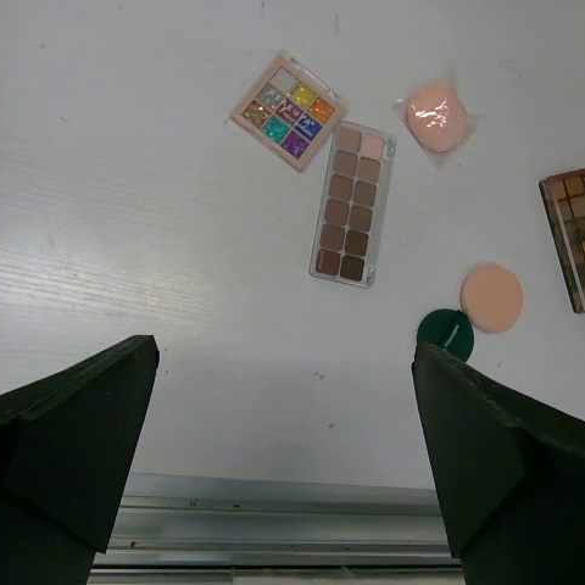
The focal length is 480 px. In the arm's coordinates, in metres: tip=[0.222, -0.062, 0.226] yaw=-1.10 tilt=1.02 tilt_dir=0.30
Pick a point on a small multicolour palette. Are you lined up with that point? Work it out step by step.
Small multicolour palette: pixel (289, 110)
Going straight down, the gripper lands at: (217, 351)
Gap right in the picture ≈ 0.051 m
Gap up in the picture ≈ 0.192 m
Picture right, in the arm's axes = (cos(yaw), sin(yaw)) = (cos(-1.10), sin(-1.10)) = (0.454, -0.891)
Picture up, in the arm's axes = (-sin(yaw), cos(yaw)) = (0.891, 0.454)
Move = gap right * picture right + gap up * picture up = 0.051 * (0.454, -0.891) + 0.192 * (0.891, 0.454) = (0.194, 0.042) m
New position = tip + move = (0.222, -0.062) + (0.194, 0.042) = (0.416, -0.020) m
Distance to move = sqrt(0.194^2 + 0.042^2) = 0.198 m
Lined up (within 0.02 m)? 0.198 >= 0.02, so no
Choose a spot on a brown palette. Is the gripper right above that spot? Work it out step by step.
Brown palette: pixel (362, 151)
Going straight down, the gripper lands at: (217, 351)
Gap right in the picture ≈ 0.113 m
Gap up in the picture ≈ 0.165 m
Picture right, in the arm's axes = (cos(yaw), sin(yaw)) = (cos(-1.10), sin(-1.10)) = (0.454, -0.891)
Picture up, in the arm's axes = (-sin(yaw), cos(yaw)) = (0.891, 0.454)
Move = gap right * picture right + gap up * picture up = 0.113 * (0.454, -0.891) + 0.165 * (0.891, 0.454) = (0.198, -0.026) m
New position = tip + move = (0.222, -0.062) + (0.198, -0.026) = (0.420, -0.088) m
Distance to move = sqrt(0.198^2 + (-0.026)^2) = 0.200 m
Lined up (within 0.02 m)? 0.200 >= 0.02, so no
